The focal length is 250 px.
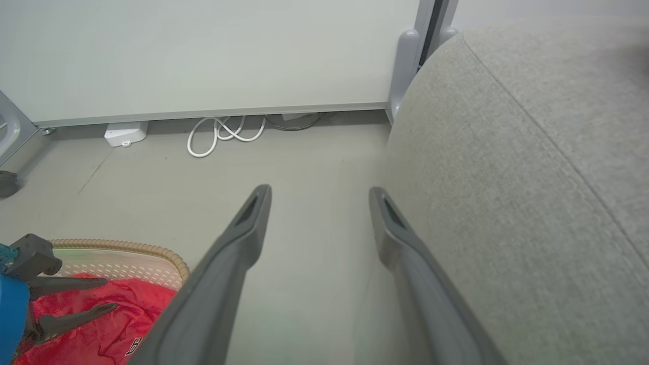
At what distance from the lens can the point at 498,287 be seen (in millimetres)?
130

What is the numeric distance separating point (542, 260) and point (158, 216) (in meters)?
0.58

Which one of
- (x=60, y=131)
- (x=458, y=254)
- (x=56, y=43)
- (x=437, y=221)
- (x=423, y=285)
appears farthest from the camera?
(x=60, y=131)

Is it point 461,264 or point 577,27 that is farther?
point 577,27

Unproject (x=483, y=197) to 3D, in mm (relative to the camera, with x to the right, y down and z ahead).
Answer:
(100, 10, 151)

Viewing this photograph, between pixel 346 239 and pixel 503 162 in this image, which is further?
pixel 346 239

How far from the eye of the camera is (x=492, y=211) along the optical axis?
14.4cm

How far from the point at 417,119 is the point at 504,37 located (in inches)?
3.78

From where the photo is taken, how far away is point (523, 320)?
11.4 cm

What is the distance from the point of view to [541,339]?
0.343 ft

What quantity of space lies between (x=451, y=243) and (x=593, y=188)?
0.283ft

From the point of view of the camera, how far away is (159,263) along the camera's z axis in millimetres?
299

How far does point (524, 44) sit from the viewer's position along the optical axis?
7.29 inches

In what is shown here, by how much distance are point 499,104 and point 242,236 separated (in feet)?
0.60

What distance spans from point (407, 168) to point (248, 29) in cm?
40.6

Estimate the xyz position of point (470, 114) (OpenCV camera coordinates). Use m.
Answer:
(0.110, -0.050, 0.181)

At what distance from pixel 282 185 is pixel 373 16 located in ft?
1.23

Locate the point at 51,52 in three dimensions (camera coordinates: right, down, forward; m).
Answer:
(-0.548, -0.262, 0.466)

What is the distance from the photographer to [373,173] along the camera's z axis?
0.56 metres

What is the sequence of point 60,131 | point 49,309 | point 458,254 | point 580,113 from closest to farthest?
point 580,113 → point 458,254 → point 49,309 → point 60,131

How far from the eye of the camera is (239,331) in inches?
14.29

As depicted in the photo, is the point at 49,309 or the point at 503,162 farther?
the point at 49,309

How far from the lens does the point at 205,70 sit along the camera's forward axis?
1.697ft
